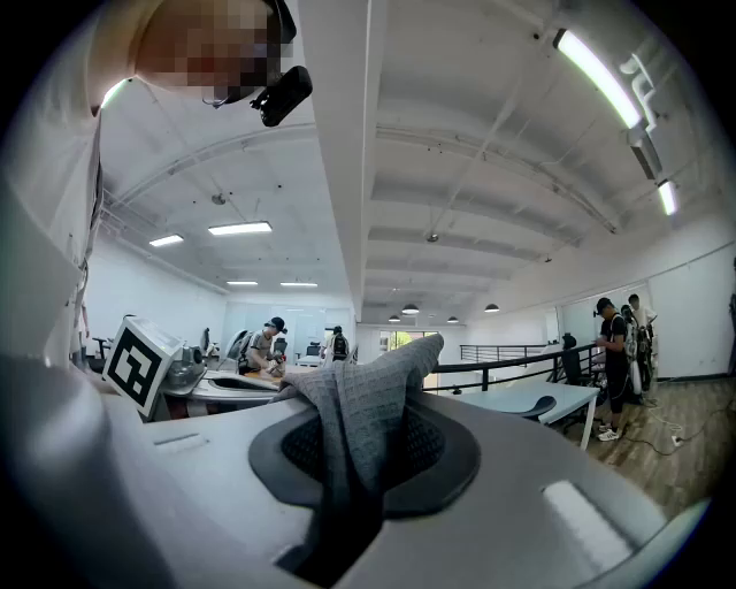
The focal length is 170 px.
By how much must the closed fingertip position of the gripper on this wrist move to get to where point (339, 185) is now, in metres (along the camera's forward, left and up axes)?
(0.825, 0.160, 0.718)

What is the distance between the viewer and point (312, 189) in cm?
255.9

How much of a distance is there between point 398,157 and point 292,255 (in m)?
3.951

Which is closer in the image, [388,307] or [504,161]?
[504,161]

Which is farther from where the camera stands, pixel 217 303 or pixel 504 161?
pixel 217 303

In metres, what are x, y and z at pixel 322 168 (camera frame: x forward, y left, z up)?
(2.171, 0.661, 1.883)

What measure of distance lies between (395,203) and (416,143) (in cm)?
137.5

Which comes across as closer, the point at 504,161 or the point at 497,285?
the point at 504,161

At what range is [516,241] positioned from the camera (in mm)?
3632

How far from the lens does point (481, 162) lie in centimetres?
175.5

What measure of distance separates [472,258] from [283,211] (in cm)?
510.3

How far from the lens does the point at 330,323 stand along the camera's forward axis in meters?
5.876

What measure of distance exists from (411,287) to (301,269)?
3872 millimetres

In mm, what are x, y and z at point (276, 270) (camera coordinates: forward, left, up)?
(5670, 3196, 918)

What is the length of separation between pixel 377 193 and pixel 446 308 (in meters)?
6.279

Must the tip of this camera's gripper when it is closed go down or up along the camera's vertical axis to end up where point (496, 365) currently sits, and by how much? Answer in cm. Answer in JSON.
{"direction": "down", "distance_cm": 69.7}

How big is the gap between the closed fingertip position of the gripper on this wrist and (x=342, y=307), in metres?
6.034

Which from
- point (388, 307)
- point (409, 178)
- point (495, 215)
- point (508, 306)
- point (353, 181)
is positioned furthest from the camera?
point (388, 307)

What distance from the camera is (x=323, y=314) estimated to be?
5.906 meters

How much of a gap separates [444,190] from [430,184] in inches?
11.08

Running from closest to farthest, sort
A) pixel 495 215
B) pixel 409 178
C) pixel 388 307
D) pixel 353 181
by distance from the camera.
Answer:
pixel 353 181 → pixel 409 178 → pixel 495 215 → pixel 388 307

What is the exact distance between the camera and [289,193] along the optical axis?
260.4 cm

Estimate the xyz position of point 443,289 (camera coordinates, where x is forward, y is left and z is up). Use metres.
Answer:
(6.110, -2.779, 0.285)

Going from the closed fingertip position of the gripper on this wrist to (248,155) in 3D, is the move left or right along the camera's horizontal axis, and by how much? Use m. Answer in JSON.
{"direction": "left", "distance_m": 1.654}

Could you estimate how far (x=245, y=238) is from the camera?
3764mm

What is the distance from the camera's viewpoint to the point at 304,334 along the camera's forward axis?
5.623 m

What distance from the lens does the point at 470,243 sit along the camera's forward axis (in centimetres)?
399.0
